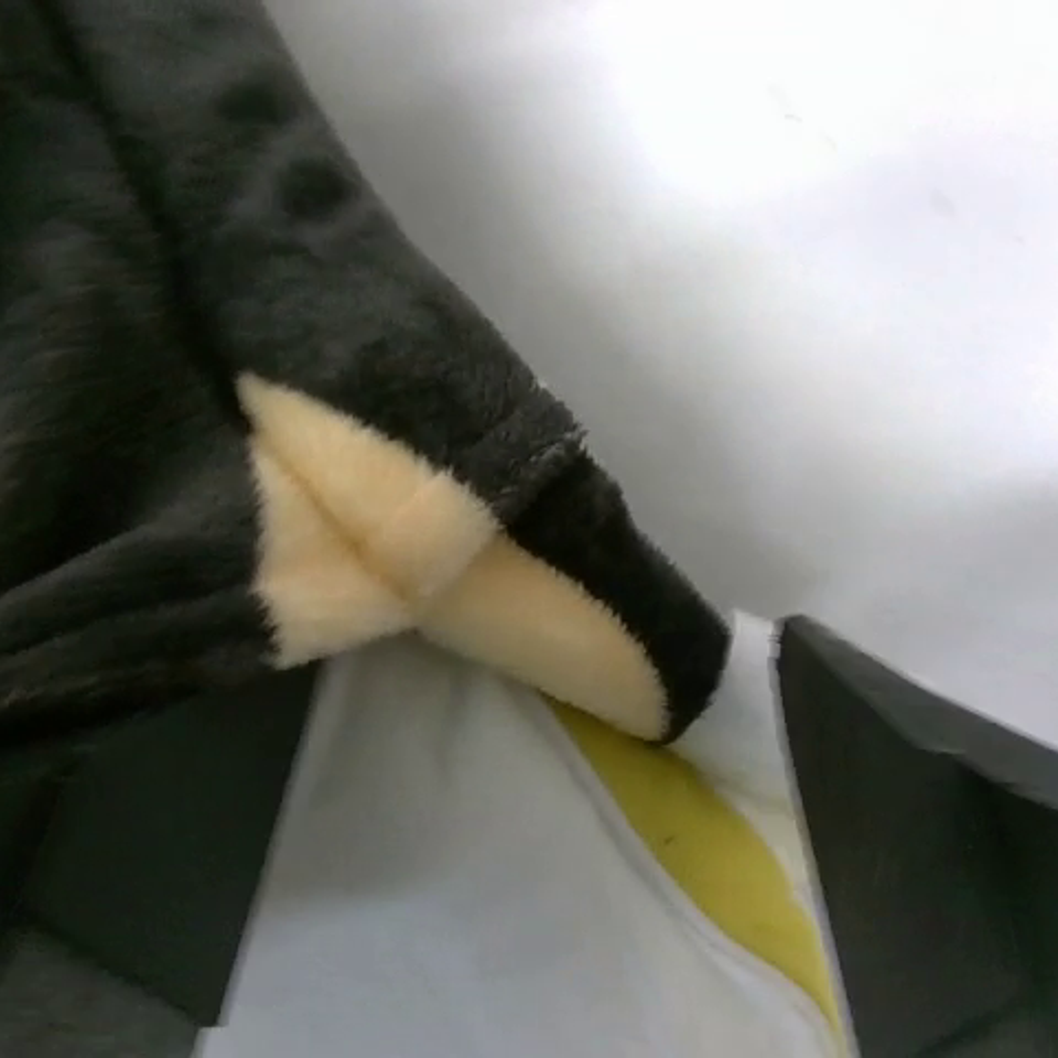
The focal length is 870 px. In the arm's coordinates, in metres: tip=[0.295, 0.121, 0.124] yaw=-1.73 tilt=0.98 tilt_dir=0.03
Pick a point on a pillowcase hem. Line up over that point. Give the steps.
Pillowcase hem: at (400, 552)
Going straight down, the gripper lands at: (540, 641)
Gap right in the picture ≈ -0.011 m
Gap up in the picture ≈ 0.013 m
Picture right, in the arm's axes = (cos(yaw), sin(yaw)) = (cos(-1.73), sin(-1.73)) = (-0.159, -0.987)
Picture up, in the arm's axes = (-sin(yaw), cos(yaw)) = (0.987, -0.159)
Move = gap right * picture right + gap up * picture up = -0.011 * (-0.159, -0.987) + 0.013 * (0.987, -0.159) = (0.015, 0.009) m
New position = tip + move = (0.295, 0.121) + (0.015, 0.009) = (0.310, 0.130) m
Length of the move = sqrt(0.015^2 + 0.009^2) = 0.017 m
Lined up before moving (within 0.02 m)? 0.017 < 0.02, so yes
